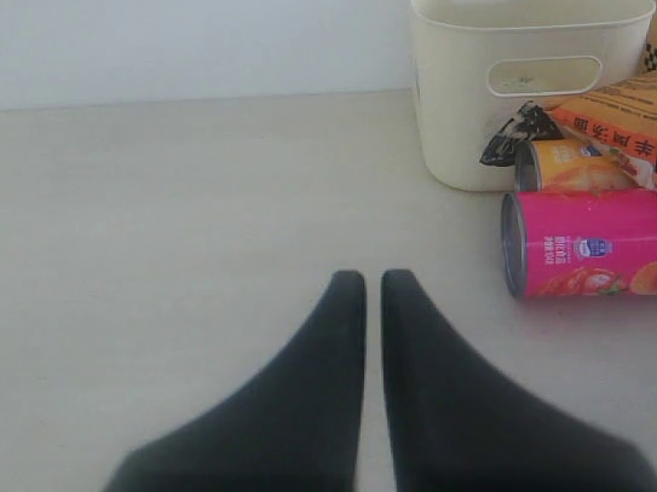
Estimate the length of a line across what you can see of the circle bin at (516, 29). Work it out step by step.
True size ~ 16.2 cm
Opposite edges: (415, 78), (638, 59)
Apparent size = sqrt((638 - 415)**2 + (78 - 59)**2) = 224 px
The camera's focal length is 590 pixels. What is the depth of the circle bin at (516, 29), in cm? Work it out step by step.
Depth = focal length * true size / apparent size = 590 * 16.2 / 224 = 42.7 cm
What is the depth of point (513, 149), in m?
0.462
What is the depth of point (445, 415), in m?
0.064
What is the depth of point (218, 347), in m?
0.359
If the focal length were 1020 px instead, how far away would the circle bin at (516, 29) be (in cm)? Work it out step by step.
Depth = focal length * true size / apparent size = 1020 * 16.2 / 224 = 73.8 cm
